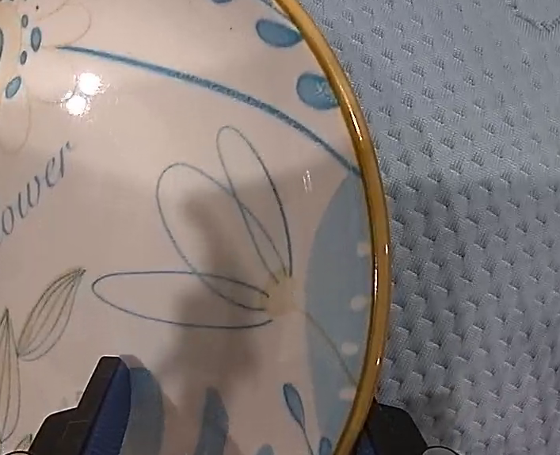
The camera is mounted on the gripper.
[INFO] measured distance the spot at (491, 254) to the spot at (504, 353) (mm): 27
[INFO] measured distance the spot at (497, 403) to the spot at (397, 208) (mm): 61
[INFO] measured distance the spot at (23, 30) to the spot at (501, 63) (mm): 149
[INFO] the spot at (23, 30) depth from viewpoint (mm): 135
